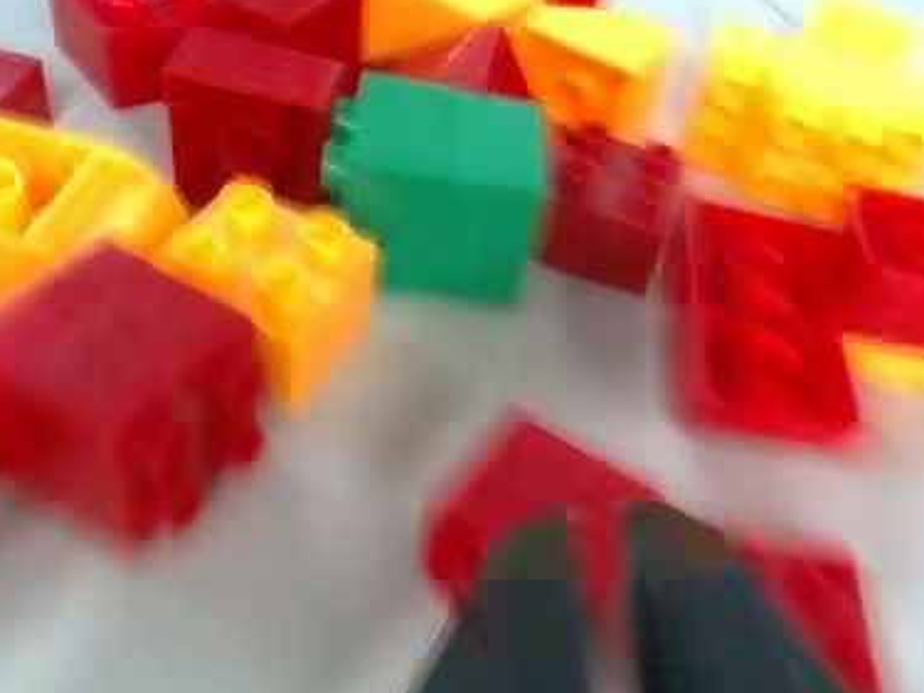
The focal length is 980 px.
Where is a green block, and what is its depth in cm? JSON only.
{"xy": [437, 171], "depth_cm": 17.7}
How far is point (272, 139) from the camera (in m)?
0.19
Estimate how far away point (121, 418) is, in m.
0.13
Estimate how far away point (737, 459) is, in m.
0.19
